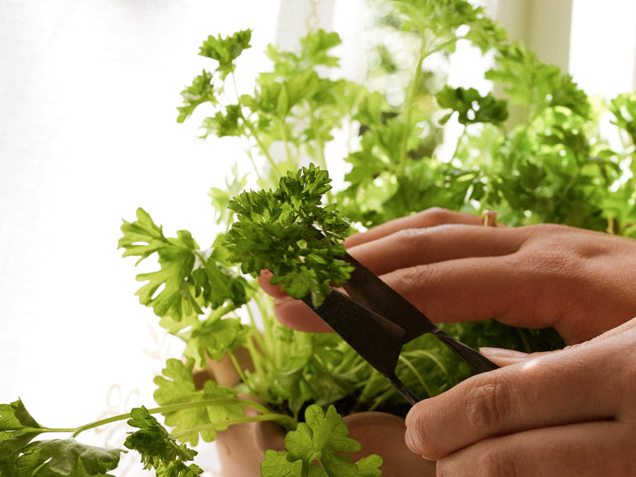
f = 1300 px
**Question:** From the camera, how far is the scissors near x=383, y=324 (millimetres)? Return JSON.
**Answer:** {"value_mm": 483}

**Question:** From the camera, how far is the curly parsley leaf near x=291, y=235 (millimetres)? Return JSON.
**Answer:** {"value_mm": 439}

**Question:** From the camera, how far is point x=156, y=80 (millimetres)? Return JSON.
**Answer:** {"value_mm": 612}

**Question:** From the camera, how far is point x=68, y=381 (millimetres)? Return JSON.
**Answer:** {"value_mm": 608}

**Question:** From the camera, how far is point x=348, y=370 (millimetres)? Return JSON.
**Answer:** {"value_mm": 593}

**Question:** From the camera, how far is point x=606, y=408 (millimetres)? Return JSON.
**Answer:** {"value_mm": 438}

